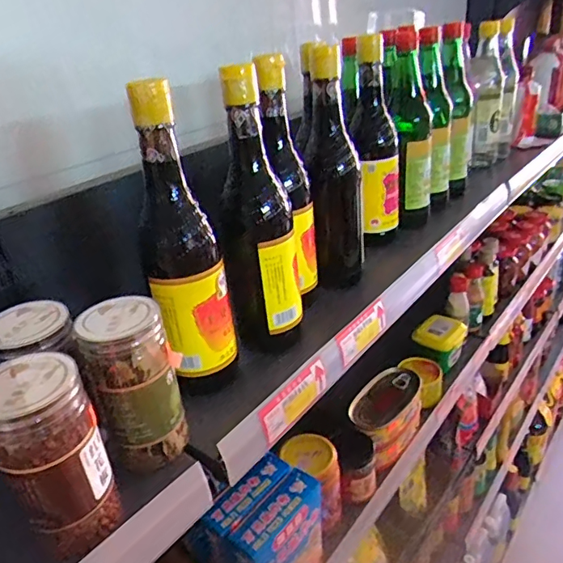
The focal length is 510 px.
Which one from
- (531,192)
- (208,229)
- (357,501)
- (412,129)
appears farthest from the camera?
(531,192)

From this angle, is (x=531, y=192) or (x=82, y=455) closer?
(x=82, y=455)

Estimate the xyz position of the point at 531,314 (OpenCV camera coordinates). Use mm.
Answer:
(718, 94, 1461)

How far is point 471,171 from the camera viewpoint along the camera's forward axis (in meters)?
1.092

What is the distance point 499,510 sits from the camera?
59.78 inches

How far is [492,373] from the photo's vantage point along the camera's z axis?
126.0 cm

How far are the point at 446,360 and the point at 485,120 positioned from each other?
1.568ft

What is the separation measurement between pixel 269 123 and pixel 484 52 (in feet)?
2.388

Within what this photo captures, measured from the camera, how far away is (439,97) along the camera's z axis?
30.28 inches

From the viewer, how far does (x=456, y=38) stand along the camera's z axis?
792mm

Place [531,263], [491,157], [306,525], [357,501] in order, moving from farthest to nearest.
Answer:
[531,263], [491,157], [357,501], [306,525]

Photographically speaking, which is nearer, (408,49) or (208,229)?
(208,229)

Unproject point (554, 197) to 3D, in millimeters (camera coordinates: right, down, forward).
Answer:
(769, -236, 1434)

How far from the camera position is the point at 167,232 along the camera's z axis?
39.8 cm

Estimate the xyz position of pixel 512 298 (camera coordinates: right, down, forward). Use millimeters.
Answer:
(514, 39, 1134)

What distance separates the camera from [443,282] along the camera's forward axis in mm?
937

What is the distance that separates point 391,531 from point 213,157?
712 millimetres

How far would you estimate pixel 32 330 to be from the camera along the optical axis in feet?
1.151

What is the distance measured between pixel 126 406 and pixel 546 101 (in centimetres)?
142.5

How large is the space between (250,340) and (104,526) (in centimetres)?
20.5

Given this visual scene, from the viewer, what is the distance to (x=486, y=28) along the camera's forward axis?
988mm

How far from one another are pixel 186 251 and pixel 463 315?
0.700 m

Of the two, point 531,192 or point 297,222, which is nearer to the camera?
point 297,222
